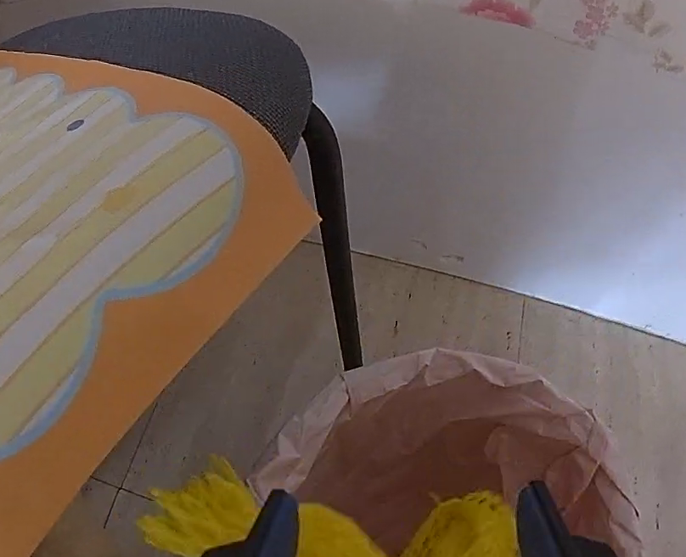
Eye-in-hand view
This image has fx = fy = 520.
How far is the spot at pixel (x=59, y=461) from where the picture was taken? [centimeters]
14.0
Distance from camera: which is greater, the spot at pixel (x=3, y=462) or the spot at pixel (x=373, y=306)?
spot at pixel (x=373, y=306)
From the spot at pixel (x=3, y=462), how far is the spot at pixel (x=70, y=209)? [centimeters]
9.7
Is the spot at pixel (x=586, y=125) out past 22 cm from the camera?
yep
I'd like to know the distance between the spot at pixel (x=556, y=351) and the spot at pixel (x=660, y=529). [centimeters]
30.4
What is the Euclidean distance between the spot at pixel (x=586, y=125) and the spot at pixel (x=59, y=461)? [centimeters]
60.5
